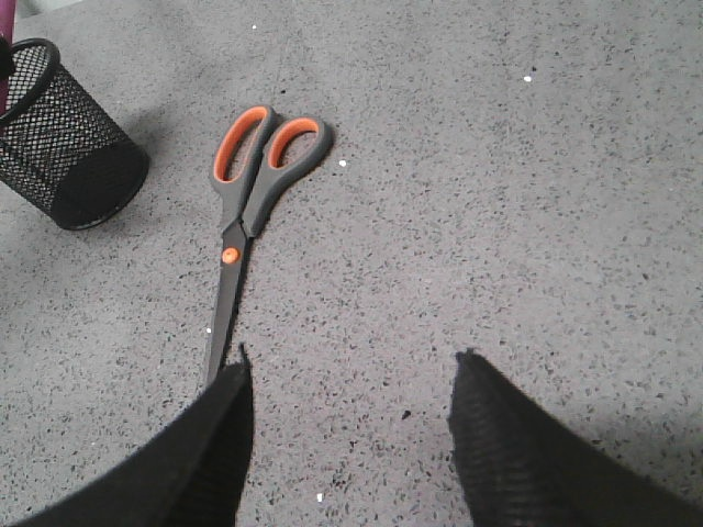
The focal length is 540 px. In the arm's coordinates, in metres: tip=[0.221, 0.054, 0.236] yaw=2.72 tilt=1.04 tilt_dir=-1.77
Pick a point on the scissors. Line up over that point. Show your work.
Scissors: pixel (249, 191)
Spot straight below the gripper: (473, 507)
Error right in the picture ≈ -0.108 m
Error up in the picture ≈ 0.188 m
Picture right, in the arm's axes = (cos(yaw), sin(yaw)) = (cos(2.72), sin(2.72)) = (-0.912, 0.409)
Picture up, in the arm's axes = (-sin(yaw), cos(yaw)) = (-0.409, -0.912)
Move = error right × picture right + error up × picture up = -0.108 × (-0.912, 0.409) + 0.188 × (-0.409, -0.912) = (0.022, -0.216) m
Target = tip + move = (0.221, 0.054) + (0.022, -0.216) = (0.243, -0.162) m
Distance to move = √(0.022² + (-0.216)²) = 0.217 m
Already lined up (within 0.02 m)? 0.217 ≥ 0.02, so no
